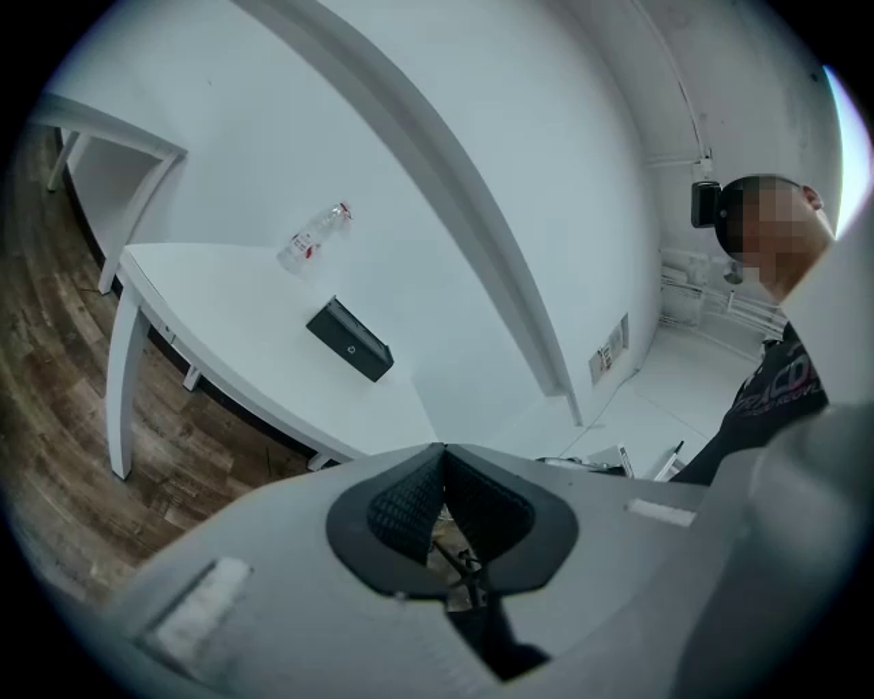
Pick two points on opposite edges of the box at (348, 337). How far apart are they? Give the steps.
Actual size ≈ 23.4 cm
Endpoints: (319, 312), (387, 371)
Size in the image = √((387 − 319)² + (371 − 312)²) = 90 px
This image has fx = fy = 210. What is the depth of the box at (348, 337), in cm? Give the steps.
Distance = focal length × actual size / size in the image = 210 × 23.4 / 90 = 54.6 cm
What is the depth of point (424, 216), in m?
0.725
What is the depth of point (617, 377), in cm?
165.9
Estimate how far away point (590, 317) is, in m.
1.108
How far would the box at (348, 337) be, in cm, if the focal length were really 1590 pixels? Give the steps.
Distance = focal length × actual size / size in the image = 1590 × 23.4 / 90 = 413.4 cm
